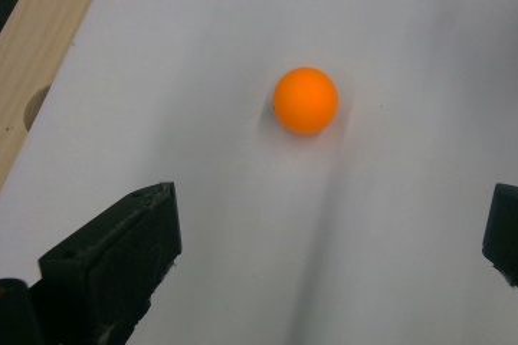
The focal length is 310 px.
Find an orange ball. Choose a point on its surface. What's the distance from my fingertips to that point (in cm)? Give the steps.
Where the fingertips would meet: pixel (330, 193), depth ~ 11.4 cm
Orange ball: pixel (307, 91), depth ~ 17.9 cm
Forward = object depth - fingertip depth = 17.9 - 11.4 = 6.5 cm
Right of the fingertips ~ -0.8 cm
Down from the fingertips ~ -5.4 cm
Straight-line distance = sqrt(forward**2 + right**2 + down**2) = sqrt(6.5**2 + (-0.8)**2 + (-5.4)**2) = 8.5 cm
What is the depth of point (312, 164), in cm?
20.7
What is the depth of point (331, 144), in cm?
20.9
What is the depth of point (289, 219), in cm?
20.0
